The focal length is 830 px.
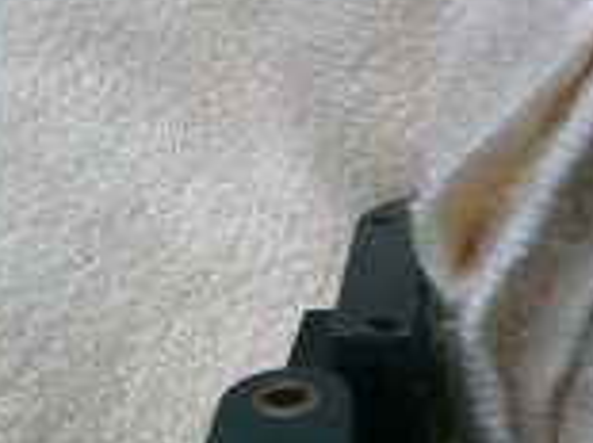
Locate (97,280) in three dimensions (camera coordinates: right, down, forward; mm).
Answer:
(-22, 7, 101)

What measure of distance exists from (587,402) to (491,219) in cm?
2.0

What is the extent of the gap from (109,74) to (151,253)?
2.5 centimetres

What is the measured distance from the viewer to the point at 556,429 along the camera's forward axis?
0.253 ft

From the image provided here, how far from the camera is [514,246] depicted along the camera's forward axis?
7.5 centimetres

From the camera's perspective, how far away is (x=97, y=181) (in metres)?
0.10

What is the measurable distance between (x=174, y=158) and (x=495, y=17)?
43 mm

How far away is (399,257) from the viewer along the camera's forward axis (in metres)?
0.08

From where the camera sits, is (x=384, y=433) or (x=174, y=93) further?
(x=174, y=93)

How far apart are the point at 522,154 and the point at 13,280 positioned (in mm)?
59

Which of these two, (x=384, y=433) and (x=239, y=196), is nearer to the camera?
(x=384, y=433)

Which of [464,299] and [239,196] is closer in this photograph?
[464,299]

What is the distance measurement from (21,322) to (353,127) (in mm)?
43

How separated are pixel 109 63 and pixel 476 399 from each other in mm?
64

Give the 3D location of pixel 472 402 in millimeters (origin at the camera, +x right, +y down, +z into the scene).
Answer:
(17, 17, 77)

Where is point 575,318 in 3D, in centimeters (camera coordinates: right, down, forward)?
(2.7, 0.9, 7.7)

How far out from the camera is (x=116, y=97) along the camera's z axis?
4.27 inches

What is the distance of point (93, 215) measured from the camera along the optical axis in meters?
0.10

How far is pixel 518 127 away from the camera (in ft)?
0.25

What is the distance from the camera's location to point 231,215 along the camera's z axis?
102mm

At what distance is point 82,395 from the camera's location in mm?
97
